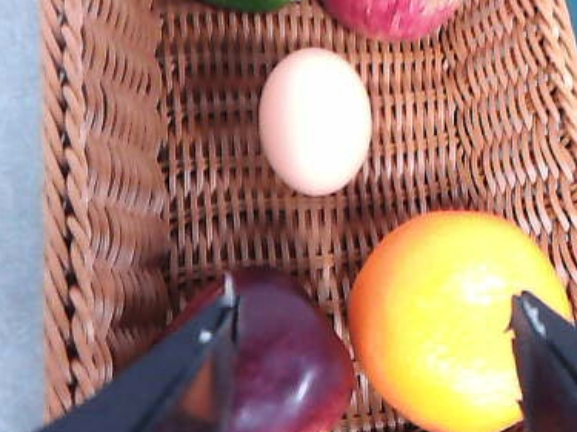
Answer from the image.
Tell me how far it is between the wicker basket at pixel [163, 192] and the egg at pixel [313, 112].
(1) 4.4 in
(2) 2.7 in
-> (2)
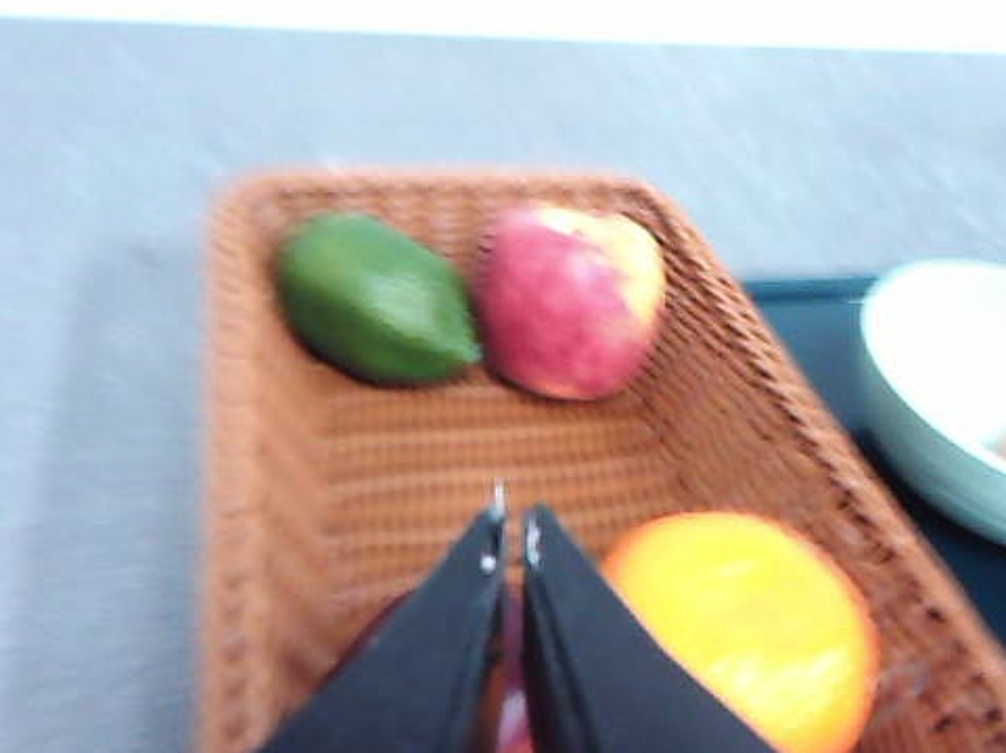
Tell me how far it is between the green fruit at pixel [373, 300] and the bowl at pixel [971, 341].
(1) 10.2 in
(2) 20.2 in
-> (1)
